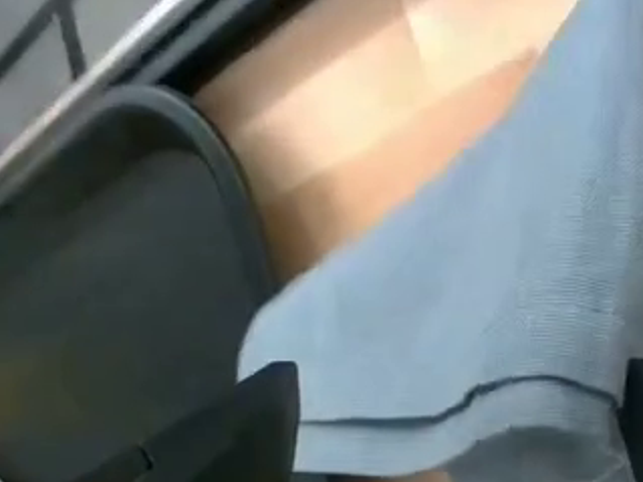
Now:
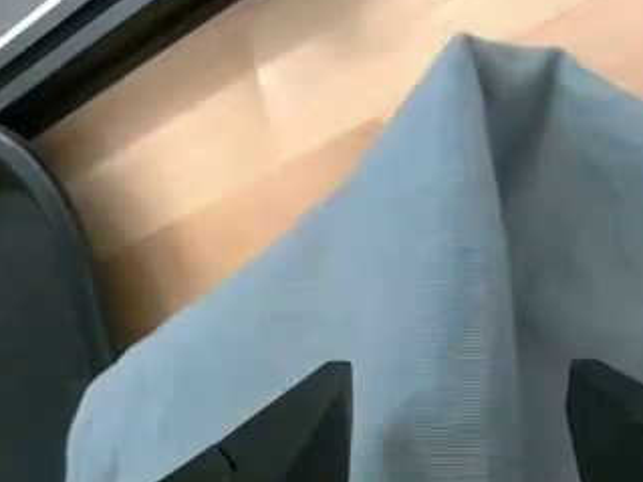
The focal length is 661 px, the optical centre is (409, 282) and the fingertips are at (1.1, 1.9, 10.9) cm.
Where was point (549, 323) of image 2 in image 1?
out of view
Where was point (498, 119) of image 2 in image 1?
out of view
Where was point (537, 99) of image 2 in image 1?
out of view
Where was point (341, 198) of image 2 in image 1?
[500, 127]
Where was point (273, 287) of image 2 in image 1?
[427, 219]
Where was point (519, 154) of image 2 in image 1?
out of view
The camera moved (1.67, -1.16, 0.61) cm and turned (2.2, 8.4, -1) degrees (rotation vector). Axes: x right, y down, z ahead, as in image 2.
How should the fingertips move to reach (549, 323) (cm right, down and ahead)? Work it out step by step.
Same point in image 1: out of view, so can't triangulate
Depth ~ 14.8 cm
Right of the camera = (x - centre x) * depth / focal length = (549 - 409) * 14.8 / 661 = 3.1 cm
Down from the camera = (y - centre y) * depth / focal length = (323 - 282) * 14.8 / 661 = 0.9 cm
Offset = (right, down, depth) - fingertips = (3.1, 0.9, 14.8) - (1.1, 1.9, 10.9) = (2.0, -1.0, 3.9) cm
Between the fingers? no
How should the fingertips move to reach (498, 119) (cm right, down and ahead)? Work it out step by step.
Same point in image 1: out of view, so can't triangulate
Depth ~ 14.0 cm
Right of the camera = (x - centre x) * depth / focal length = (498 - 409) * 14.0 / 661 = 1.9 cm
Down from the camera = (y - centre y) * depth / focal length = (119 - 282) * 14.0 / 661 = -3.5 cm
Offset = (right, down, depth) - fingertips = (1.9, -3.5, 14.0) - (1.1, 1.9, 10.9) = (0.8, -5.4, 3.1) cm
Between the fingers? no
